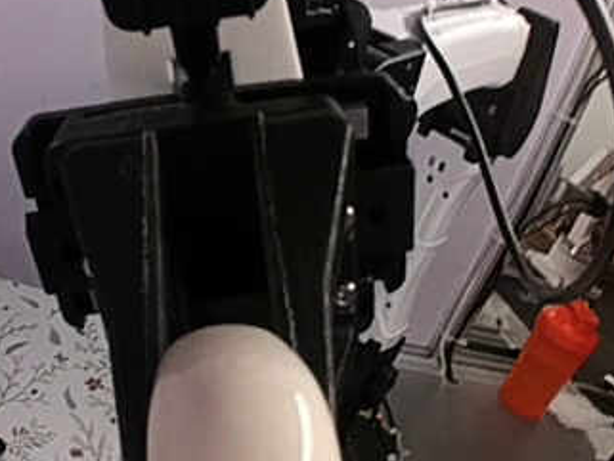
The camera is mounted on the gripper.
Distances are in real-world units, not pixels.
range point <387, 217> to point <373, 186>: 1 cm
depth reading for point <373, 186>: 17 cm
point <60, 64> camera range: 64 cm
point <496, 347> ↔ point <460, 423> distance: 28 cm
point <496, 347> camera depth: 103 cm
